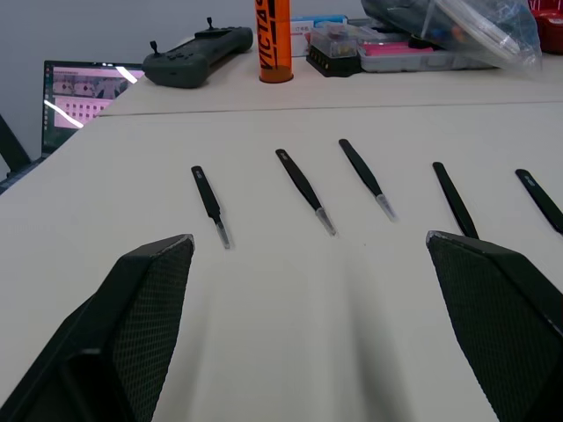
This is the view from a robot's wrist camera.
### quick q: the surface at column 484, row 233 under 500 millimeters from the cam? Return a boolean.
true

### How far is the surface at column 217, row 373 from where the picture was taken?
roughly 14.6 centimeters

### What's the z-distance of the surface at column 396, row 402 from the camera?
roughly 13.3 centimeters

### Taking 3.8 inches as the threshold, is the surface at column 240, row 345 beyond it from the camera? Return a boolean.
true

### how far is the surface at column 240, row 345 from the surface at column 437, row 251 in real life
roughly 9.9 centimeters

